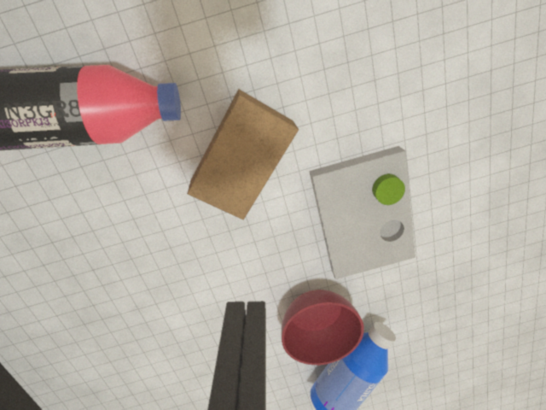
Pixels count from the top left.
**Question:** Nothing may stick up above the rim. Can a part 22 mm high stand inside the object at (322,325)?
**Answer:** yes

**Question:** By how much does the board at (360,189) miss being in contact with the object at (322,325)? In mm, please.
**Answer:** 15 mm

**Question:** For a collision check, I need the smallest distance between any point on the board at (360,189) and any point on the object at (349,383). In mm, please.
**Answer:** 77 mm

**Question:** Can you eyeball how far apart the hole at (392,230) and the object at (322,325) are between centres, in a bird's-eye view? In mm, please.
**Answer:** 138 mm

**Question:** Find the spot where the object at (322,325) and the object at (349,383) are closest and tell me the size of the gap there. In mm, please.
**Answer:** 10 mm

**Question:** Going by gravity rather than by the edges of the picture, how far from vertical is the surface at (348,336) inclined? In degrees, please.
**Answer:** 14°

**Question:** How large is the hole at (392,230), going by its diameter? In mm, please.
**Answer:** 27 mm

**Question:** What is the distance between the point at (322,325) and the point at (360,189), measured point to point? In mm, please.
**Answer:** 192 mm

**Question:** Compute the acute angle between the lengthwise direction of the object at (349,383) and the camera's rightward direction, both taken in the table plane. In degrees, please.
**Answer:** 64°

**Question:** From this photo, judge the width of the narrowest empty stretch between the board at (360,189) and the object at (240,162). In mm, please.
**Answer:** 42 mm

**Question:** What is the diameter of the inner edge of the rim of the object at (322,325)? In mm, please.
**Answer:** 89 mm

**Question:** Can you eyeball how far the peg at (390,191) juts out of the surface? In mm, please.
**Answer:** 11 mm

